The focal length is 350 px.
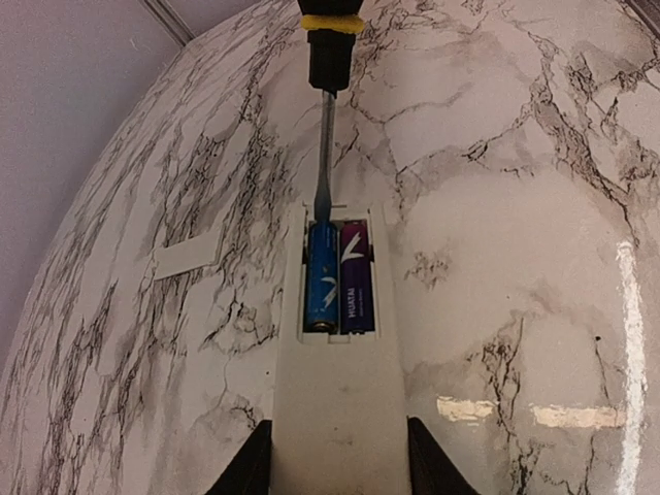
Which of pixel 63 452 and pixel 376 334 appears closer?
pixel 376 334

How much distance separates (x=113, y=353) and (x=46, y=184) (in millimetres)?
441

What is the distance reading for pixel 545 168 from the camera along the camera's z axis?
0.12 m

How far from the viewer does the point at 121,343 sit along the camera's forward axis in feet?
0.65

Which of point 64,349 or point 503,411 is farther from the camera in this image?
point 64,349

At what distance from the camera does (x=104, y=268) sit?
262 millimetres

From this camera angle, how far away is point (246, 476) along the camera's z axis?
0.215 ft

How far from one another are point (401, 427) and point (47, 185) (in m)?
0.63

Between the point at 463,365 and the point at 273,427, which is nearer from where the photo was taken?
the point at 273,427

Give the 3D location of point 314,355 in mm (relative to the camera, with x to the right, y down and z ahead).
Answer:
(-6, 28, 93)

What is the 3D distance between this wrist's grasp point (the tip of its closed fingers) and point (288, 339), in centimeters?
3.3

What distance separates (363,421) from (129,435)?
0.16 m

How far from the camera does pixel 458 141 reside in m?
0.15

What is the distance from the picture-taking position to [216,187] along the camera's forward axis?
22.8 cm

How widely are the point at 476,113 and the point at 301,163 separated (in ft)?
0.33

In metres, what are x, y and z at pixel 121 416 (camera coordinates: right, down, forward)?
(-0.129, 0.097, 0.167)

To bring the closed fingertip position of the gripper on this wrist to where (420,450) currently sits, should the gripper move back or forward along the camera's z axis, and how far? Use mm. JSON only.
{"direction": "back", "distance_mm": 20}

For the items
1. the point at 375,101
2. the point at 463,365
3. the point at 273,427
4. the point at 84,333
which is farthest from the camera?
the point at 84,333

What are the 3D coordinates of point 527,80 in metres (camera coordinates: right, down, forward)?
(0.101, -0.092, 0.150)

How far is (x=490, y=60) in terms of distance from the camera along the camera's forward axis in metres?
0.17

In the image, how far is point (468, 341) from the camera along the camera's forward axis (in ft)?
0.36

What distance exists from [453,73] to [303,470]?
0.20m

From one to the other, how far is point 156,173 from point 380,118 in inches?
9.00

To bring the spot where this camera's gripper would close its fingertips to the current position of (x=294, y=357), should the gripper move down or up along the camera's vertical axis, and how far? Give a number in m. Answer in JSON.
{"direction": "up", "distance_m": 0.025}

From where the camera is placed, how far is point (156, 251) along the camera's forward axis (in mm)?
227

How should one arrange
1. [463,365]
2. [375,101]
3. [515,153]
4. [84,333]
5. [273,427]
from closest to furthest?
[273,427] < [463,365] < [515,153] < [375,101] < [84,333]

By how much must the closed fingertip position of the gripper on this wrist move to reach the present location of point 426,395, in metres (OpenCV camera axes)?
(0.029, -0.007, 0.013)
